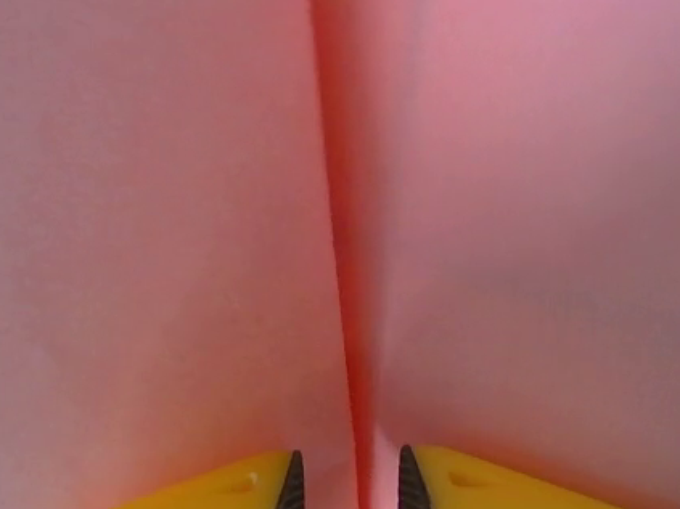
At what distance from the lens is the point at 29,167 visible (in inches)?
3.22

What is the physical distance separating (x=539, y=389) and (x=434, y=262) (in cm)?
2.2

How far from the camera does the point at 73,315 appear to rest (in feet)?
0.29

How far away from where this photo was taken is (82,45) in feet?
0.26

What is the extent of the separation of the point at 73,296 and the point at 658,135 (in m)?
0.08

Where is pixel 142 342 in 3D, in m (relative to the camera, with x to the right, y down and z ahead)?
(-0.028, 0.013, 0.091)

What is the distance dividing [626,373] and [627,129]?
2.8 cm

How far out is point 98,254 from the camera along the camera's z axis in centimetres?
8.7

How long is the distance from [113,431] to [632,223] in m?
0.07

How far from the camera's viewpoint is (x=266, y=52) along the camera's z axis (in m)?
0.09

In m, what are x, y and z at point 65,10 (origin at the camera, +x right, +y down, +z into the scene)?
(-0.033, -0.030, 0.076)

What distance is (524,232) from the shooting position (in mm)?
81

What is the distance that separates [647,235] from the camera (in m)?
0.07

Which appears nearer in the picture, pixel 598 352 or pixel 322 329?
pixel 598 352

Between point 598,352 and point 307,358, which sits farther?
point 307,358

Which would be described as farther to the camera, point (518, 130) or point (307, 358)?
point (307, 358)

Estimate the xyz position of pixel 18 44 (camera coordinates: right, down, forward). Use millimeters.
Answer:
(-39, -26, 76)

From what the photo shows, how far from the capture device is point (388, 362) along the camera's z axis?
10.1cm

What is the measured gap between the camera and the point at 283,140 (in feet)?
0.30

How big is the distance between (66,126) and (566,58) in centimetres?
6.2

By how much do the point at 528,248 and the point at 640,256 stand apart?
0.045 ft
